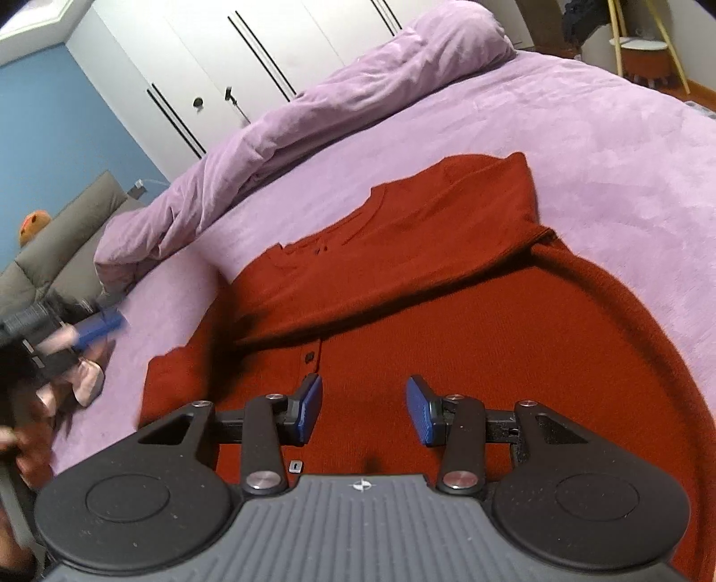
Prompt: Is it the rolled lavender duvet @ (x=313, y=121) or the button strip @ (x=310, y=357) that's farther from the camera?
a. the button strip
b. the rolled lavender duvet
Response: b

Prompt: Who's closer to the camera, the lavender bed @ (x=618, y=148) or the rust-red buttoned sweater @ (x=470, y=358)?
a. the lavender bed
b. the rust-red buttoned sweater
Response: b

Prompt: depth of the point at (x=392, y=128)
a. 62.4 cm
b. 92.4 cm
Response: a

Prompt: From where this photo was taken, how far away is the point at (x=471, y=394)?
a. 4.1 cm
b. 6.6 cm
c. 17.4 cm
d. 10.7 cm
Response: c

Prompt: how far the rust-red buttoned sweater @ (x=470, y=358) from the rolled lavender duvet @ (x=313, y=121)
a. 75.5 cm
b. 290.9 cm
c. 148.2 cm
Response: a

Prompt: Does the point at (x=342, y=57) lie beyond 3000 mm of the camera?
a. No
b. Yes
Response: a

